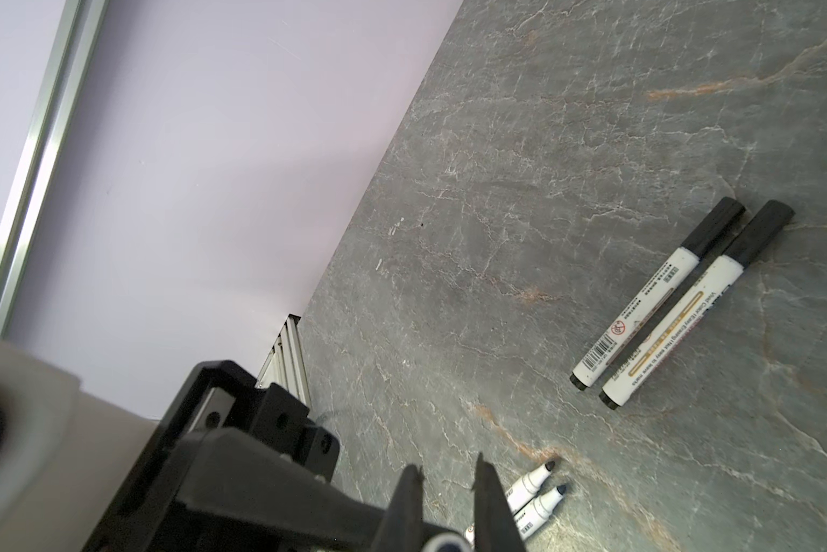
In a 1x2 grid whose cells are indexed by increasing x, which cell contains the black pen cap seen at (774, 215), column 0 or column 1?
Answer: Column 1
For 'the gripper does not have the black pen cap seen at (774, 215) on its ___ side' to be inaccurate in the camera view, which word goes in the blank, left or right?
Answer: Right
